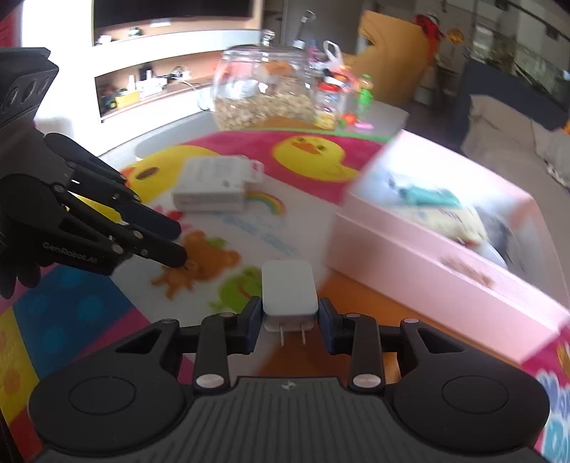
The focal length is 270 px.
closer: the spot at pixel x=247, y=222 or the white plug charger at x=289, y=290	white plug charger at x=289, y=290
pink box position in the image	x=438, y=253
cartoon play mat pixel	x=249, y=228
